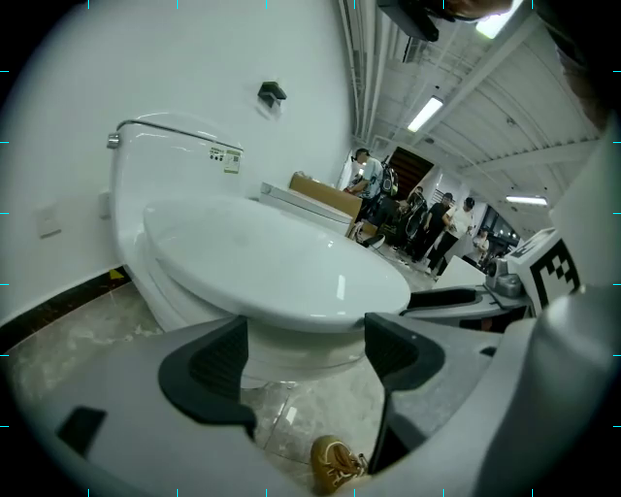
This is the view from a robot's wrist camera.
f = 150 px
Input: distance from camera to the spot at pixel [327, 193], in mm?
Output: approximately 1524 millimeters
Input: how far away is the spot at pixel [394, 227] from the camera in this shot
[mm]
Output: approximately 3514 millimeters
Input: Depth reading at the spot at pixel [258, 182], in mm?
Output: approximately 1064 millimeters
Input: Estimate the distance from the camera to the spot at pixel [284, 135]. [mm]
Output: approximately 1064 millimeters
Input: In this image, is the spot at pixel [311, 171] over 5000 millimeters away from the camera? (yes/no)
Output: no
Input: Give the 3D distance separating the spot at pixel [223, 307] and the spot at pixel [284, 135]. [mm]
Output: approximately 1392 millimeters
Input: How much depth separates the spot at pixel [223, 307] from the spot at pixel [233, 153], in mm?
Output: approximately 307 millimeters
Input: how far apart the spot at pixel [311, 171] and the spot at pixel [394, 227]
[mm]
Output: approximately 2713 millimeters
